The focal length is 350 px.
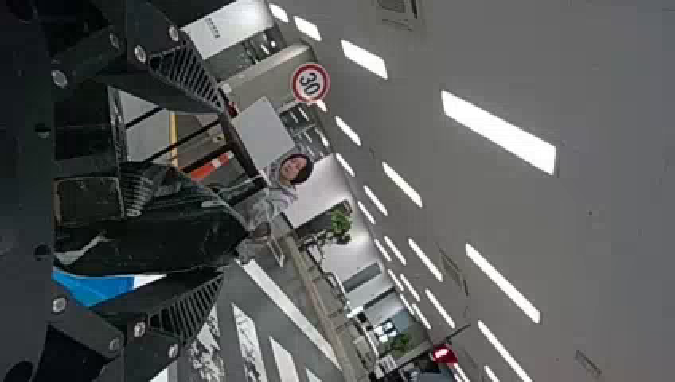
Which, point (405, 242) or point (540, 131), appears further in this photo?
point (405, 242)

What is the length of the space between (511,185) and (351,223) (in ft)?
20.043

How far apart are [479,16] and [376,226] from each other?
7190 millimetres

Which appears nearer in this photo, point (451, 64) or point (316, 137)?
point (451, 64)

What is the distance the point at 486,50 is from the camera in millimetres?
2497

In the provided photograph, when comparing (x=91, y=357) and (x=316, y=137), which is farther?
(x=316, y=137)

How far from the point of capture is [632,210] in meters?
2.031

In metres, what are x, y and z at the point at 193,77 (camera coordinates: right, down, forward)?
(-0.078, -0.059, 0.179)

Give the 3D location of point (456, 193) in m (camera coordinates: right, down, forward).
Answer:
(1.434, 0.051, 4.379)

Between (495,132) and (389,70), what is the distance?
6.404 ft

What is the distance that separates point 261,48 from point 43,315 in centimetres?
885.8

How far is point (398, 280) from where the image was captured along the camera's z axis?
942.9 centimetres

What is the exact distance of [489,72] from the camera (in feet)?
8.479

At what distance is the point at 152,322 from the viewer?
0.459 ft

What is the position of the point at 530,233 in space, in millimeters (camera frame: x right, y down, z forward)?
(1767, 412, 3232)

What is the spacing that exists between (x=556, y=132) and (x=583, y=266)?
1230 mm

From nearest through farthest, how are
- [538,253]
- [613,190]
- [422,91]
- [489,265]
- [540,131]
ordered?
[613,190], [540,131], [538,253], [422,91], [489,265]

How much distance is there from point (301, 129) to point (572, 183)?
6983mm

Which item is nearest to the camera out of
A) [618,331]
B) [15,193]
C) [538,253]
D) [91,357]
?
[15,193]

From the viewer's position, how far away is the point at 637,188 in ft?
6.315

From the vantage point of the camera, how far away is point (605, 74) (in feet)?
5.799

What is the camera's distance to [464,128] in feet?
11.123

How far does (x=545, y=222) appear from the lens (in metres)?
2.924
